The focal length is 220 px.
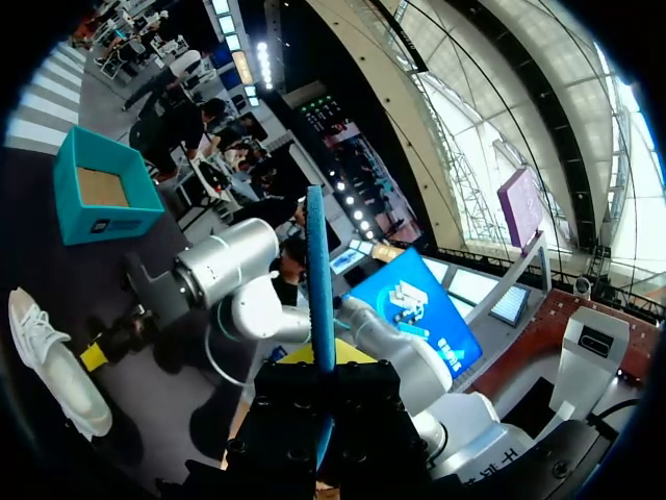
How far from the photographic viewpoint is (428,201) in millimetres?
5374

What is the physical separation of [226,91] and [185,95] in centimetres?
209.6

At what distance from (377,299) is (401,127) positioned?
4.938 meters

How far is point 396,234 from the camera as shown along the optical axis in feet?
19.794

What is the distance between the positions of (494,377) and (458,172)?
4671 mm

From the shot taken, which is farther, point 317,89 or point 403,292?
point 317,89

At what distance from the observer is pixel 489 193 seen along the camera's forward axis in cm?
395.0

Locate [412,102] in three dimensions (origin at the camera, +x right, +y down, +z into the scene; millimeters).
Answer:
(2070, -3872, 4333)

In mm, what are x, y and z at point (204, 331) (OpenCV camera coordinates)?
(-444, 269, 648)

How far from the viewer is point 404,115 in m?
4.507

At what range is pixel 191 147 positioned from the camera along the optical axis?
1514 millimetres

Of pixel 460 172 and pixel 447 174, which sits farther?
pixel 447 174

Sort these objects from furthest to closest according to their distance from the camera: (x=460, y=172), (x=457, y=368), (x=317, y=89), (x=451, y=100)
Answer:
1. (x=317, y=89)
2. (x=460, y=172)
3. (x=451, y=100)
4. (x=457, y=368)

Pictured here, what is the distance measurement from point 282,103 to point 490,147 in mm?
5398

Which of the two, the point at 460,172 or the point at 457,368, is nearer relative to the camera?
the point at 457,368

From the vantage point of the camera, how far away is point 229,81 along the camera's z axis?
169.87 inches

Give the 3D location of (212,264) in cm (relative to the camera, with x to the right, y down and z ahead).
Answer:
(-17.0, 1.3, 28.4)

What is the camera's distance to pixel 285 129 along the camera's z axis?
523.6 cm

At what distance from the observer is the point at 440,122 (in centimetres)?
412.8

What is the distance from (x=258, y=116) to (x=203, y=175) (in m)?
4.574

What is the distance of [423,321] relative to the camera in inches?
55.14

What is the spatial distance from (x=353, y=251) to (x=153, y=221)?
18.355ft

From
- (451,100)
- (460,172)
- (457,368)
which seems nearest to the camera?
(457,368)
